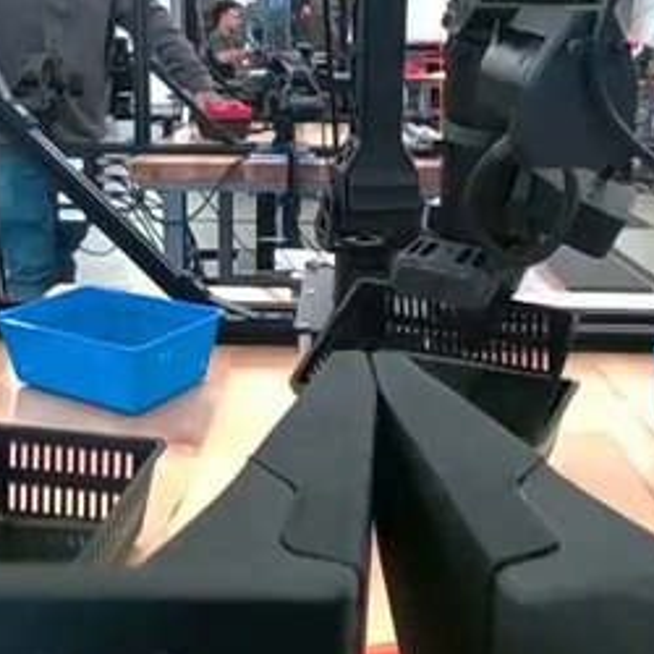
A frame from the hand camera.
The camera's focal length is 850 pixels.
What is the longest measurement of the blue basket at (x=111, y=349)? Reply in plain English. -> Physically, the blue basket at (x=111, y=349) is about 169 mm in length.
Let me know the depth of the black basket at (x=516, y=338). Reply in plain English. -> The depth of the black basket at (x=516, y=338) is 676 mm.
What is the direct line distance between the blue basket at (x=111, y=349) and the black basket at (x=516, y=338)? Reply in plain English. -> The 3D distance between the blue basket at (x=111, y=349) and the black basket at (x=516, y=338) comes to 317 mm.
